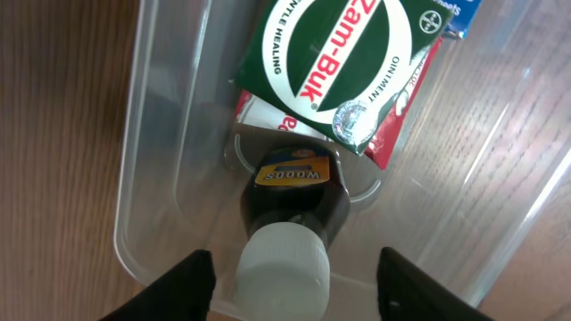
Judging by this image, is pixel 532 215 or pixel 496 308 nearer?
pixel 532 215

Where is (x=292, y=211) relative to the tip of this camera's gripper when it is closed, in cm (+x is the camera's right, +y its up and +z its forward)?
(0.3, 1.5, 1.2)

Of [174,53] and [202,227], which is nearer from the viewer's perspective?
[174,53]

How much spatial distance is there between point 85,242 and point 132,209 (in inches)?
2.23

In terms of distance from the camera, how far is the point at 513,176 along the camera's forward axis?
0.605 ft

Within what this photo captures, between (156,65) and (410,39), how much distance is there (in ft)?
0.501

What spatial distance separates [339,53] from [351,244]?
145 millimetres

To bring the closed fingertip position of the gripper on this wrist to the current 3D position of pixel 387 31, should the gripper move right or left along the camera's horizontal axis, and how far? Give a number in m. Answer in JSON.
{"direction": "right", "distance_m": 0.038}

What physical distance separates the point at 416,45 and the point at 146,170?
0.614 feet

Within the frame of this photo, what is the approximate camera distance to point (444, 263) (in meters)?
0.207

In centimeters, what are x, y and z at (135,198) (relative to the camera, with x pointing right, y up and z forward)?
(-11.4, -2.8, 21.6)

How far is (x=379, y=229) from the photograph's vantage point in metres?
0.204

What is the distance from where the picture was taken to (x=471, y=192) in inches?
7.48

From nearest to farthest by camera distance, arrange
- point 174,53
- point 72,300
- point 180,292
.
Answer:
1. point 180,292
2. point 174,53
3. point 72,300

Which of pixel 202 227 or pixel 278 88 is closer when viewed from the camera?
pixel 278 88

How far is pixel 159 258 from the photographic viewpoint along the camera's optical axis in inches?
9.05

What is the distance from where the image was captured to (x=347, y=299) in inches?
8.81

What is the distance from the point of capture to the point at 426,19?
4.10 inches

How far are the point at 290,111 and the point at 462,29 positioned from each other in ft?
0.311

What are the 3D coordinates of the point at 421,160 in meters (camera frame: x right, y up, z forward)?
(0.087, 0.001, 0.187)

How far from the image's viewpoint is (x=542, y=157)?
0.179 metres

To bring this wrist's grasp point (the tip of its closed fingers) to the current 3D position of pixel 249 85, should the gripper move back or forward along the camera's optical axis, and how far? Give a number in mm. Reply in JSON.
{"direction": "forward", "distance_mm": 22}

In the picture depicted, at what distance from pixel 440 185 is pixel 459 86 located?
64mm

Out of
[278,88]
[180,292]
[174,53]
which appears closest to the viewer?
[180,292]

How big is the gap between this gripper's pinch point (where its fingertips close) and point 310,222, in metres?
0.016

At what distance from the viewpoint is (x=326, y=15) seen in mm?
106

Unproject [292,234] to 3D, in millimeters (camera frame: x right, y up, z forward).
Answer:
(1, -22, 88)
